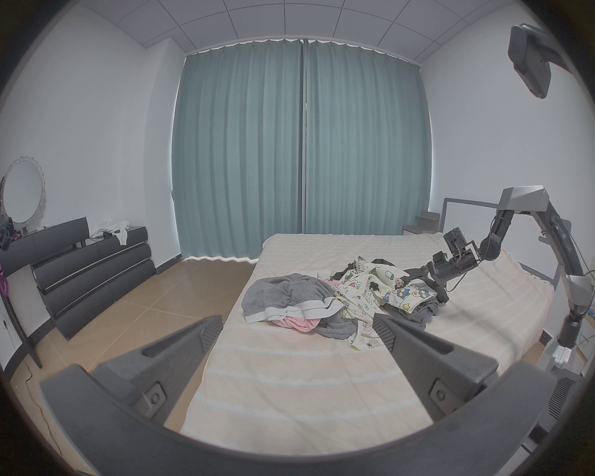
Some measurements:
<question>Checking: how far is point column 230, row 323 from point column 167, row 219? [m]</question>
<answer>1.841 meters</answer>
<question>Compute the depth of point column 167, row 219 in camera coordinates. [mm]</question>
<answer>1590 millimeters</answer>
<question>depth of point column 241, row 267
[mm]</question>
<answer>1761 millimeters</answer>
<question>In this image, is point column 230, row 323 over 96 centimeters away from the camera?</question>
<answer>no</answer>
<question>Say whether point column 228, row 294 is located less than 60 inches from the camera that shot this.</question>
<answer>yes</answer>
